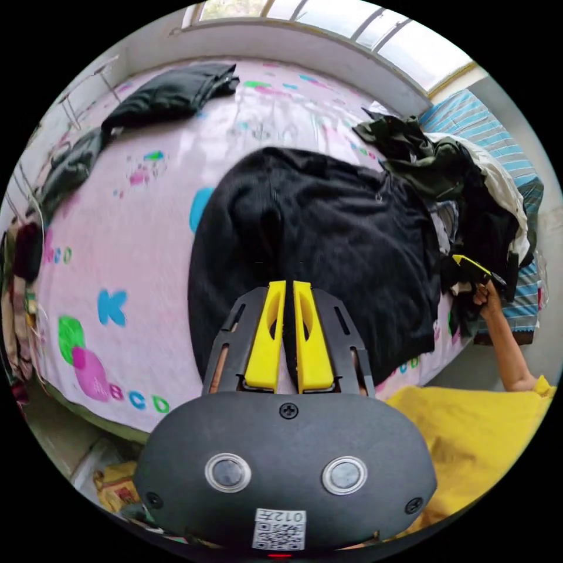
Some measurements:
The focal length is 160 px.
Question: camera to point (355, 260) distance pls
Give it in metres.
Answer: 0.357 m

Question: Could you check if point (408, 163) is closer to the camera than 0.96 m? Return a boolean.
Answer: True

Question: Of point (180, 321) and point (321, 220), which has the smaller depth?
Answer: Point (180, 321)

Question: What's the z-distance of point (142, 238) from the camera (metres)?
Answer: 0.246 m

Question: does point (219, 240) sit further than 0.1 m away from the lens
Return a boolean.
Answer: True

